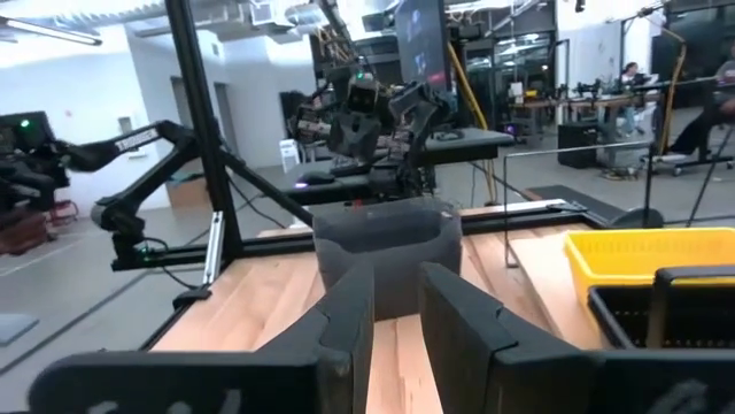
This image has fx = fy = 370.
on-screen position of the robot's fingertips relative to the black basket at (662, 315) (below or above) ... above
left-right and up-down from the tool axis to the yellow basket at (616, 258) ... 25.9 cm right and 13.4 cm down
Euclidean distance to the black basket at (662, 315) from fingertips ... 15.9 cm
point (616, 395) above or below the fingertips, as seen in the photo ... below
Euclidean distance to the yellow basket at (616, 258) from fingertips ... 39.0 cm
